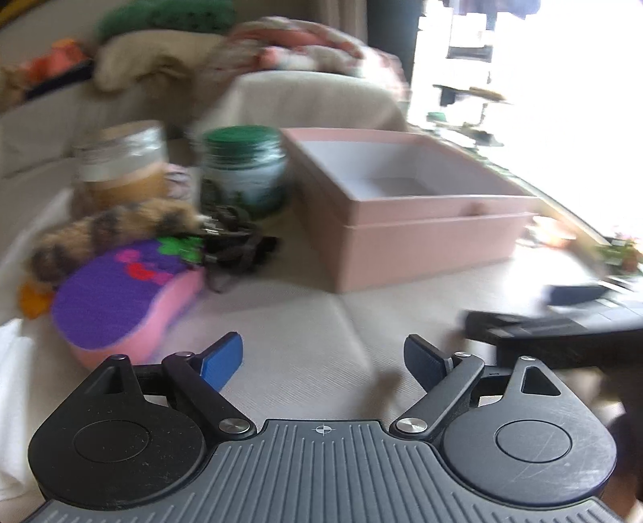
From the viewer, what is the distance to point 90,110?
2.194ft

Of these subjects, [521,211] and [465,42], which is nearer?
[521,211]

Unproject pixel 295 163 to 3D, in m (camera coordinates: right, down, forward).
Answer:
(-0.026, -0.093, 0.259)

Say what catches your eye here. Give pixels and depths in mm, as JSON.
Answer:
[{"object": "striped furry tail toy", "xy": [112, 229], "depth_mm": 150}]

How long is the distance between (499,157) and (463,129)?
35.8cm

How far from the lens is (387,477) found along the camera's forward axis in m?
0.045

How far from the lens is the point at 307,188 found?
234 mm

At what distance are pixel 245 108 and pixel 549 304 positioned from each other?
16.15 inches

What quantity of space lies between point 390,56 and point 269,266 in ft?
1.980

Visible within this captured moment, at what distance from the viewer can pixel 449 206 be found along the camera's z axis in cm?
18.2

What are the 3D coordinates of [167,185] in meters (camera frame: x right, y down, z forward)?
(-0.124, -0.065, 0.211)

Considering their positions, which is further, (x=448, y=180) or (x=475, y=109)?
(x=475, y=109)

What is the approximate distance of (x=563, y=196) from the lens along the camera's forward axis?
164.0cm

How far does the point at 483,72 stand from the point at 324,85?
2.568 metres

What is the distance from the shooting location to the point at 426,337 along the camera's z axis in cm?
17.4

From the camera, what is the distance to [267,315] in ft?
0.587

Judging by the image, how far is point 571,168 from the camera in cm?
152.1

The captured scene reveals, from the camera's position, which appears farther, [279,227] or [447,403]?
[279,227]
